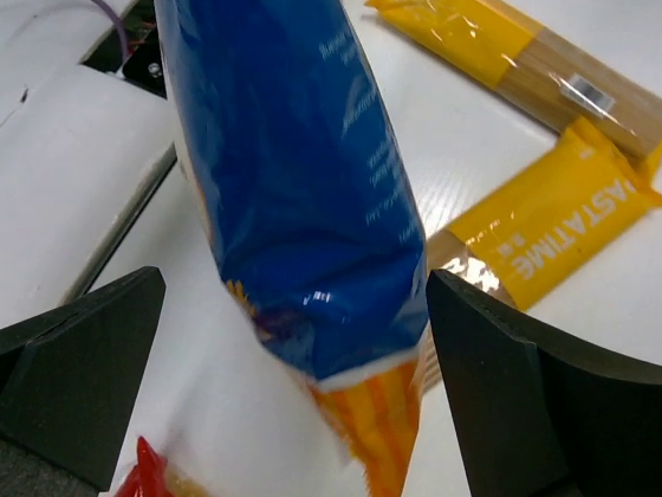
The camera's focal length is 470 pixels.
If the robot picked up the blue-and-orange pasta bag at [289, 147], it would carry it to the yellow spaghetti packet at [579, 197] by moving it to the right in the frame.
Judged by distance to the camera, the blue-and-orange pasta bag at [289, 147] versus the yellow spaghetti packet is closer.
